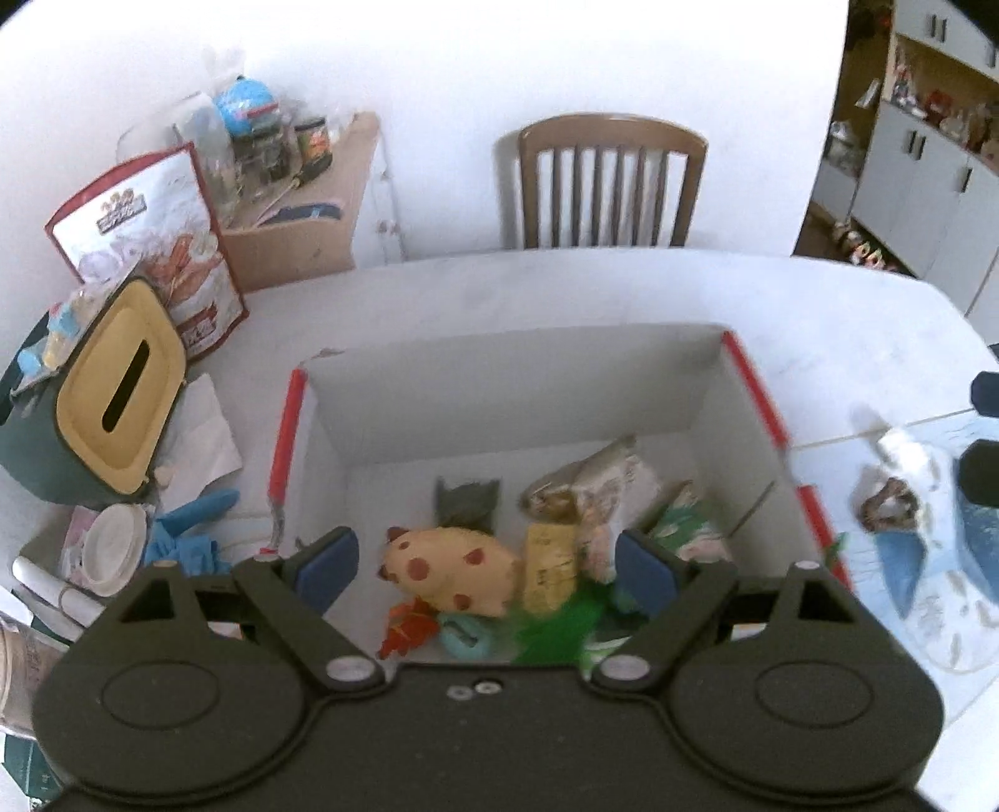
Quick question, how long is the soft orange spotted plush at (459, 571)? Use centimeters. Reply in plain English.
Tip to tip, the soft orange spotted plush at (459, 571) measures about 7.5 centimeters.

I'd like to know the width of the soft orange spotted plush at (459, 571). Use centimeters. Reply in plain English.
Measured across, the soft orange spotted plush at (459, 571) comes to 4.7 centimeters.

Camera-to-soft orange spotted plush at (459, 571) range? Use centimeters. Reply in plain English.
The soft orange spotted plush at (459, 571) is at a depth of 23.9 centimeters.

